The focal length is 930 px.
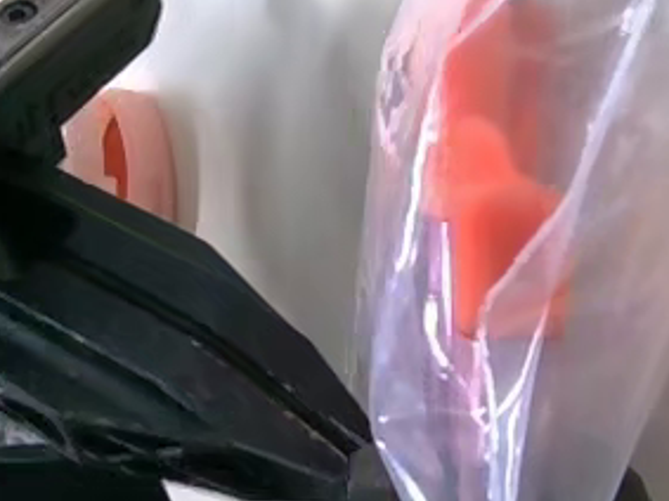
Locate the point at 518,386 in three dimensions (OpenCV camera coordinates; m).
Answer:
(0.013, 0.010, 0.065)

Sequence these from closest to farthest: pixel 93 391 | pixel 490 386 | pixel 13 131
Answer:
pixel 490 386 < pixel 93 391 < pixel 13 131

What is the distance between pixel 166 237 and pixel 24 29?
0.042 m

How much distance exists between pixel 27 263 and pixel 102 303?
0.042ft

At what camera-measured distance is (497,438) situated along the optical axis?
0.211 ft

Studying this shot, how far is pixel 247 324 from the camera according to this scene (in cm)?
11.0

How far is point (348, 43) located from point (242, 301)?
0.052 m

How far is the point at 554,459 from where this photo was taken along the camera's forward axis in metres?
0.065

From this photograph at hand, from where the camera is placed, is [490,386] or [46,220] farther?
[46,220]

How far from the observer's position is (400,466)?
0.224 ft

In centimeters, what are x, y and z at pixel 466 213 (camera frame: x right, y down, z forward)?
(1.0, -0.3, 7.0)

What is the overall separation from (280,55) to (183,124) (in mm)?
45

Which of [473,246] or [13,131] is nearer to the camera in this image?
[473,246]

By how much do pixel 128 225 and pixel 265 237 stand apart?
0.177 feet

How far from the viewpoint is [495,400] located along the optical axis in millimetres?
65

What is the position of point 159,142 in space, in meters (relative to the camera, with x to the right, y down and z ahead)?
(-0.038, -0.023, 0.210)

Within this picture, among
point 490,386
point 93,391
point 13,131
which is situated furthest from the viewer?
point 13,131

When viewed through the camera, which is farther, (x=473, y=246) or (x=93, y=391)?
(x=93, y=391)

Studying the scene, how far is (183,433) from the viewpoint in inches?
4.07

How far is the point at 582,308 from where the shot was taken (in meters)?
0.069

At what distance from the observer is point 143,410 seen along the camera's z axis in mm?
106

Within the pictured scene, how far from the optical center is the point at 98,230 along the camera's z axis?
12.1 cm
